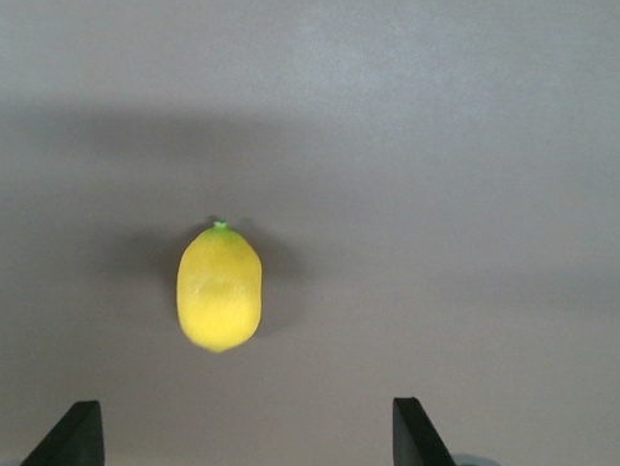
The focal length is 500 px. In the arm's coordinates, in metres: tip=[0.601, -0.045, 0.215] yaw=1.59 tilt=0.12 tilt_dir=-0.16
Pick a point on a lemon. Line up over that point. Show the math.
Lemon: pixel (220, 267)
Spot straight below the gripper: (269, 238)
Error right in the picture: about -0.031 m
Error up in the picture: about -0.004 m
Picture right, in the arm's axes = (cos(yaw), sin(yaw)) = (cos(1.59), sin(1.59)) = (-0.019, 1.000)
Picture up, in the arm's axes = (-sin(yaw), cos(yaw)) = (-1.000, -0.019)
Move = error right * picture right + error up * picture up = -0.031 * (-0.019, 1.000) + (-0.004) * (-1.000, -0.019) = (0.005, -0.031) m
New position = tip + move = (0.601, -0.045) + (0.005, -0.031) = (0.606, -0.076) m
Distance to move = sqrt(0.005^2 + (-0.031)^2) = 0.031 m
Lined up before the move (within 0.02 m)? 0.031 >= 0.02, so no
